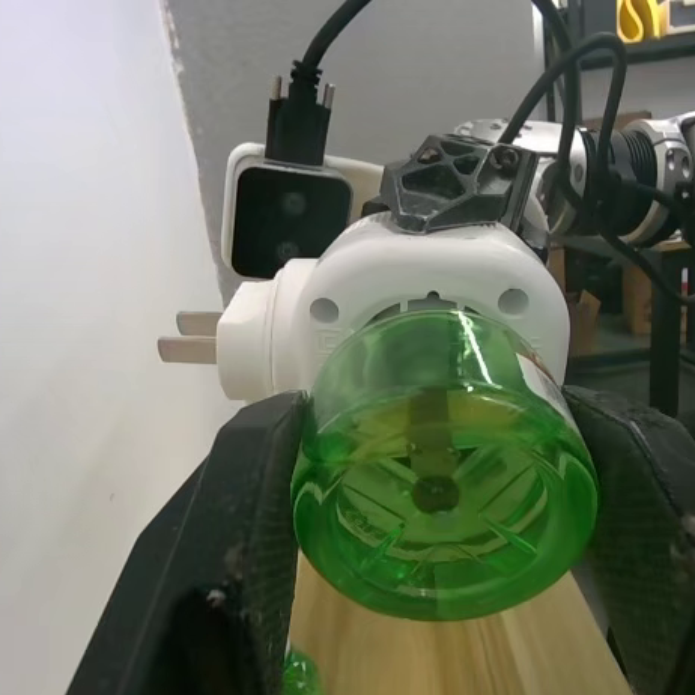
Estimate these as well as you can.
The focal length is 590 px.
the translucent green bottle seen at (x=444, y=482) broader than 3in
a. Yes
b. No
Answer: b
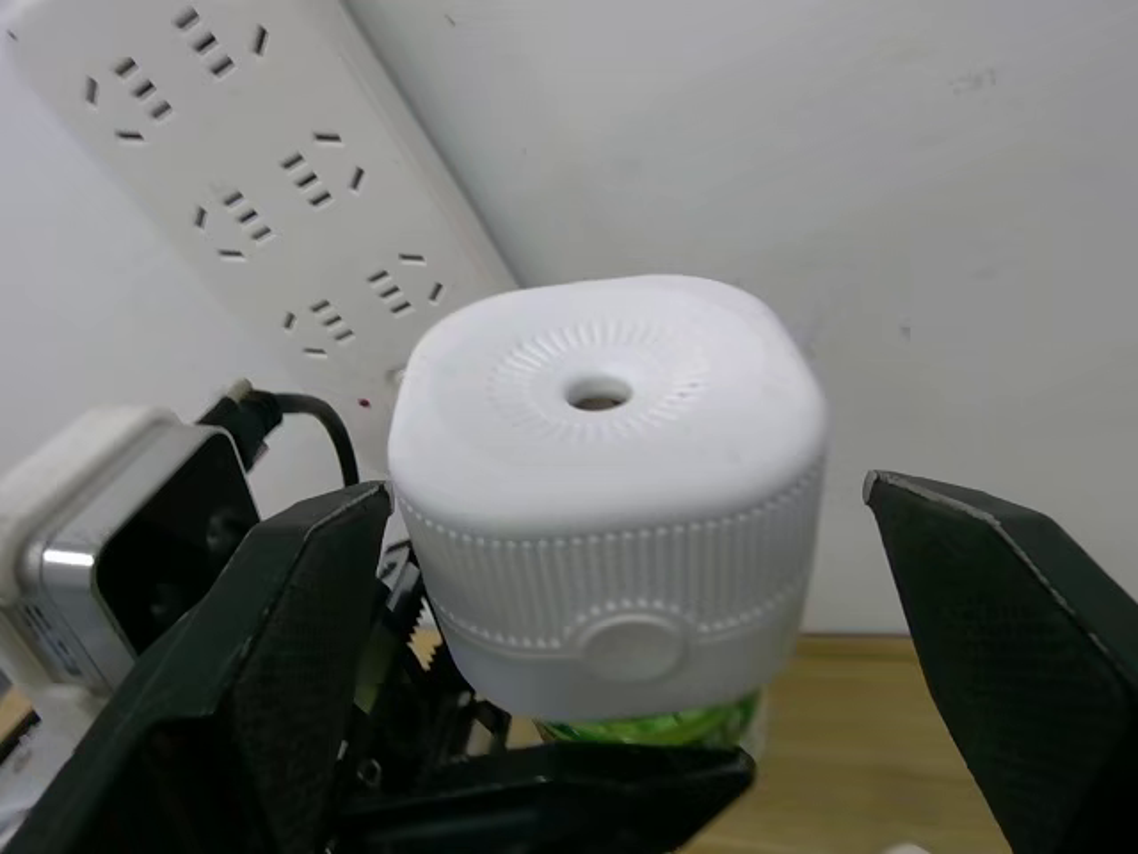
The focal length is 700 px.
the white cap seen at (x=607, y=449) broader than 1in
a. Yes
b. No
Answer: a
